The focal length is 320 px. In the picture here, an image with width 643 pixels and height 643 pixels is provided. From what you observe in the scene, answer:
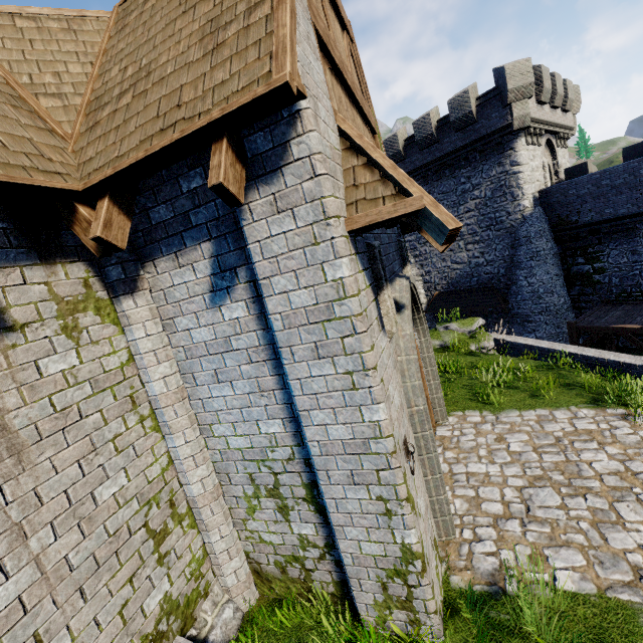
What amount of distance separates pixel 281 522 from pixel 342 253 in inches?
145

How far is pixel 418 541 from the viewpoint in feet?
11.5

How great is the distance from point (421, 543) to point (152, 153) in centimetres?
487

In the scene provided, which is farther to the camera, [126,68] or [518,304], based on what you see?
[518,304]

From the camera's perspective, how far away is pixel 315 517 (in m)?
4.13

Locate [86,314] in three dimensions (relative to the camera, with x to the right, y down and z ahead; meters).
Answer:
(-2.71, -0.08, 3.71)

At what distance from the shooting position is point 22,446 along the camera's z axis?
2.97 meters

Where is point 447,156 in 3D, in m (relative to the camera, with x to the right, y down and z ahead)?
(8.21, -10.76, 20.92)

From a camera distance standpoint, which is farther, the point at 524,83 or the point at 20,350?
the point at 524,83

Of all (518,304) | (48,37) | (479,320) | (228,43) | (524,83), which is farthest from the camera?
(518,304)

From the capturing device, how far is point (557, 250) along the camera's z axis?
19391mm

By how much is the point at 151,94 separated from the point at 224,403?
358 centimetres

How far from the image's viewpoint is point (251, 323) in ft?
12.2

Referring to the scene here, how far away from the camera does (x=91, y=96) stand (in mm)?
4141

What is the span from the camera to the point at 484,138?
62.5 ft

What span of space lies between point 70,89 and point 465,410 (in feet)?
31.8

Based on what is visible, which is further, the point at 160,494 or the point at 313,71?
the point at 160,494

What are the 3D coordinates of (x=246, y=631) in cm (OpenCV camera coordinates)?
(-103, 428, 444)

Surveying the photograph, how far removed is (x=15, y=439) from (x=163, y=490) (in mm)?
1831

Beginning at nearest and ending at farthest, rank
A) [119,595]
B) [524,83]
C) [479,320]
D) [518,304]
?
[119,595]
[479,320]
[524,83]
[518,304]

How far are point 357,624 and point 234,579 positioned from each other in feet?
5.87

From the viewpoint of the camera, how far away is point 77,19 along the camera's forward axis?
479 centimetres

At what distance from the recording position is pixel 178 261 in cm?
385
